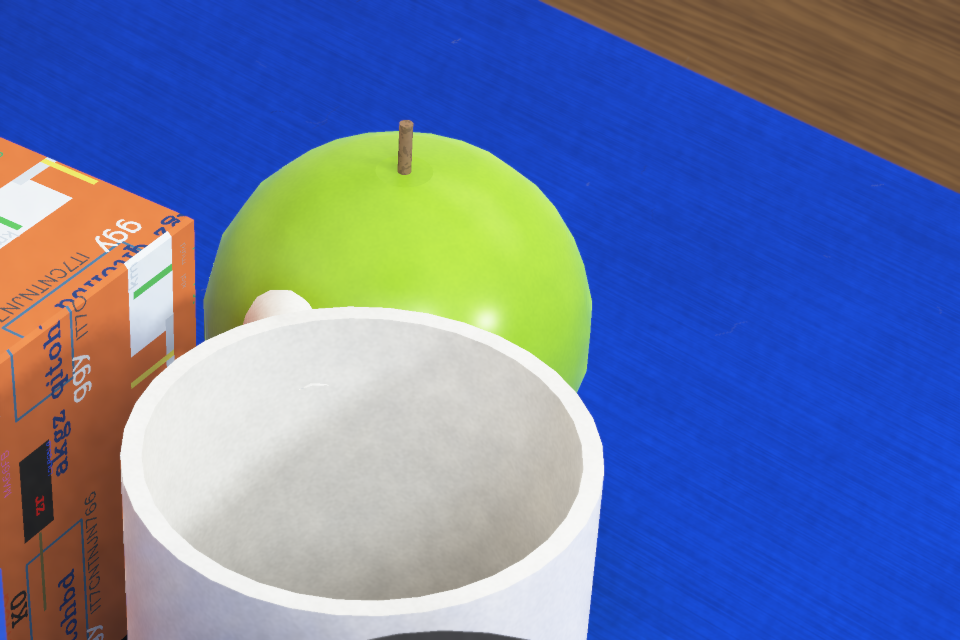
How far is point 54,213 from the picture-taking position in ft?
1.406

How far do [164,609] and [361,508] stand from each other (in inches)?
2.58

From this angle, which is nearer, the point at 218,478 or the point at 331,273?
the point at 218,478

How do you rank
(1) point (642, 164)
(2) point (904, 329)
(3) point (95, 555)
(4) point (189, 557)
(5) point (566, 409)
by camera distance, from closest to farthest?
(4) point (189, 557) → (5) point (566, 409) → (3) point (95, 555) → (2) point (904, 329) → (1) point (642, 164)

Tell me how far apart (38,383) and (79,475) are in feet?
0.086

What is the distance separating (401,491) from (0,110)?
0.219 m

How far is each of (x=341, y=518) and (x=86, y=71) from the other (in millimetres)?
224

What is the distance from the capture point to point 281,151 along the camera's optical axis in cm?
59.3

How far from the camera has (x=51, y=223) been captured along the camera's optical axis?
42.6cm

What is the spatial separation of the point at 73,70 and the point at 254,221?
16.3cm

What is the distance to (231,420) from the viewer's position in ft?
1.318

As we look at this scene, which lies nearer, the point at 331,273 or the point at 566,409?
the point at 566,409

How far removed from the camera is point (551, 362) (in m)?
0.466

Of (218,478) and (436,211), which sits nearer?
(218,478)

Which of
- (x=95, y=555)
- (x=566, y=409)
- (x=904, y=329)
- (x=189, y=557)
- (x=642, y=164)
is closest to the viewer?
(x=189, y=557)

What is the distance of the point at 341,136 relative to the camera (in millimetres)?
599

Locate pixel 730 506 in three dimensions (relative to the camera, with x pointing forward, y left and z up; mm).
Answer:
(500, -48, -36)

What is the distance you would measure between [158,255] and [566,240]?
8.6 centimetres

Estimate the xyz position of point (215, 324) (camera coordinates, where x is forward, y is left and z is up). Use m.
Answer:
(0.471, 0.048, -0.001)

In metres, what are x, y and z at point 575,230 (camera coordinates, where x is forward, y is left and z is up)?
(0.573, -0.021, 0.020)

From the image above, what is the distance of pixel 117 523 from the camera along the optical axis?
44.5 centimetres

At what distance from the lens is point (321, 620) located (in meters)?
0.347

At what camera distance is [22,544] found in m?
0.421
